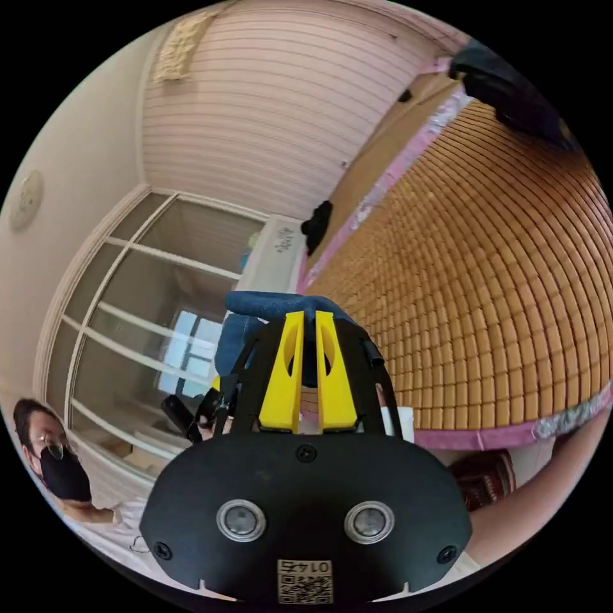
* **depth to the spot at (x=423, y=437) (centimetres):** 24.3
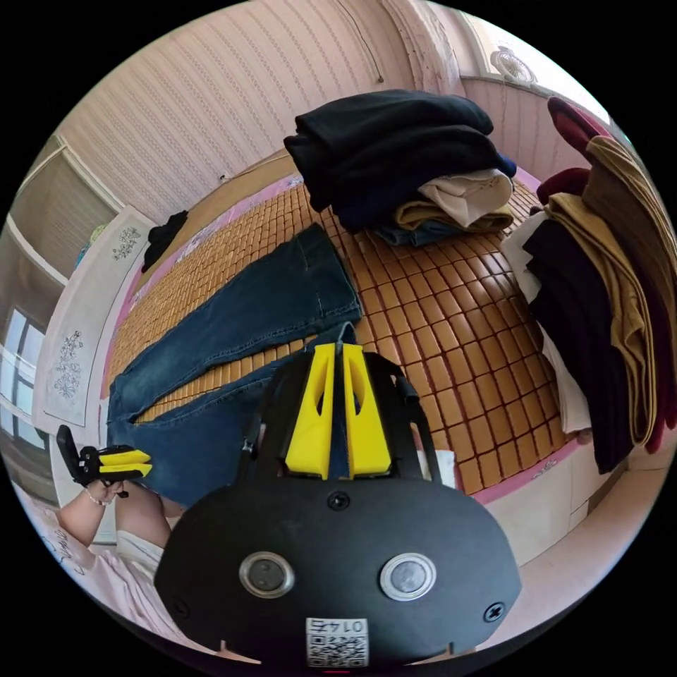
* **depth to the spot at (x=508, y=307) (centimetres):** 19.6
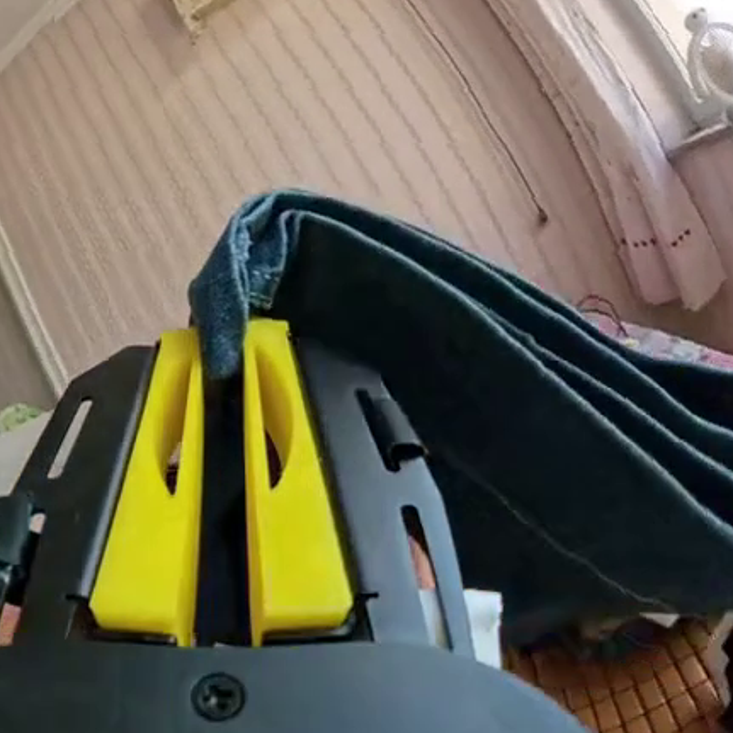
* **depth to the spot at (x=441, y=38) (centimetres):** 171.6
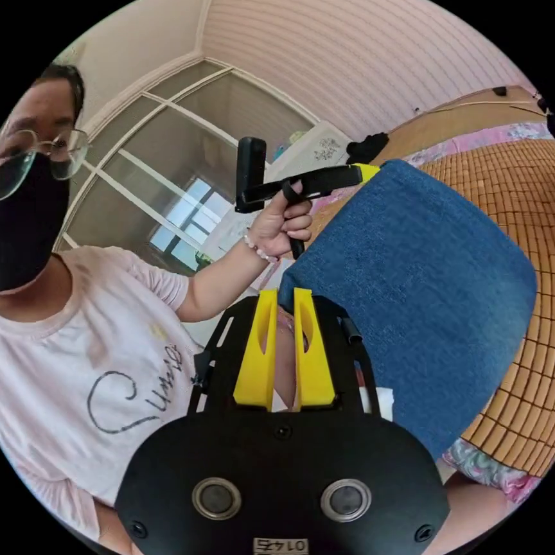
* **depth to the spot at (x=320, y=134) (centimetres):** 144.4
